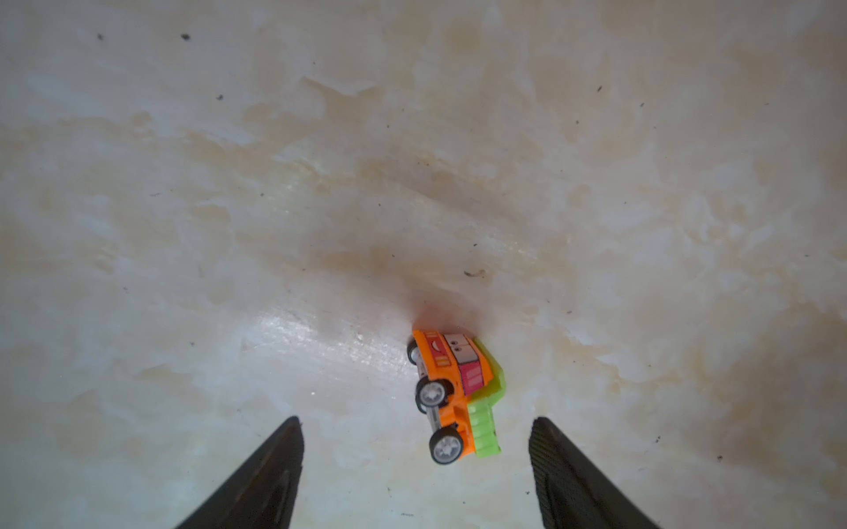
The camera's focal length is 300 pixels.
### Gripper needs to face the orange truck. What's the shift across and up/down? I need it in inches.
Approximately 0.6 inches right and 0.0 inches up.

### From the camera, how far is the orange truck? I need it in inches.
Approximately 4.2 inches.

